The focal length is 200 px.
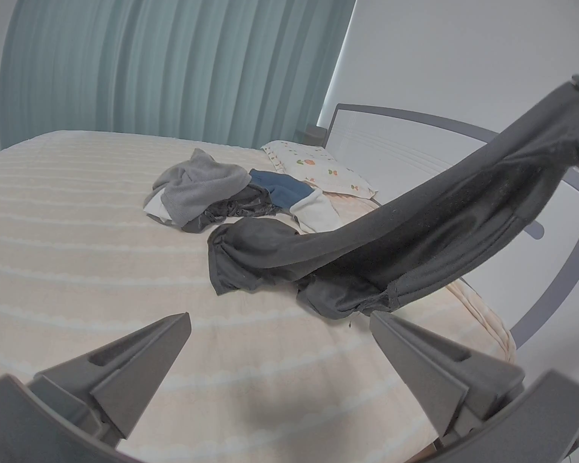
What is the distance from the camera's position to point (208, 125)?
1.331 meters

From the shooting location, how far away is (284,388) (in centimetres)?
19.9

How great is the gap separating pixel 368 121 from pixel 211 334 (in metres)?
1.116

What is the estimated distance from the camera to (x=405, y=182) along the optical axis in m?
0.707

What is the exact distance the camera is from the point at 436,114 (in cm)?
56.3

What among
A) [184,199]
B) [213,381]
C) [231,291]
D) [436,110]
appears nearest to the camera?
[213,381]

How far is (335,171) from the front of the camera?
32.94 inches

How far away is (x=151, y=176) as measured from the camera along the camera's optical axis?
1.749ft

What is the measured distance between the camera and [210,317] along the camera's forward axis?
25.1 cm

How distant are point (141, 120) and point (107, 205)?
52.55 inches

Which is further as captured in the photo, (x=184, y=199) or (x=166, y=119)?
(x=166, y=119)

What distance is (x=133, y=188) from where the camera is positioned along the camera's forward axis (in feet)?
1.461

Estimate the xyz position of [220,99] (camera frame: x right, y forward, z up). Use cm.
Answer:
(-51.7, 123.9, 100.2)

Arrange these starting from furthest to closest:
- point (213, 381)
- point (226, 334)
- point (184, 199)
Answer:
point (184, 199) > point (226, 334) > point (213, 381)

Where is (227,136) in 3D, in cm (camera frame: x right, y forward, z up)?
(-49.0, 141.7, 76.4)

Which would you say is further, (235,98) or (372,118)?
(235,98)

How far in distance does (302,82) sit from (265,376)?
179.9 centimetres

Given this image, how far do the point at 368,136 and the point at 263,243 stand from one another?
919 mm

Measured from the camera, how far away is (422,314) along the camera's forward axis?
0.362m

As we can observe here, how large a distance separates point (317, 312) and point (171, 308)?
22.4 centimetres

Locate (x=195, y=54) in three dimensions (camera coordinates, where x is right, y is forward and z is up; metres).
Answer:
(-0.662, 0.989, 1.274)

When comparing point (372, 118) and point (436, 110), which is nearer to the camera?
point (436, 110)

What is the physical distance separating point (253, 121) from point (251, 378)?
1.625 m
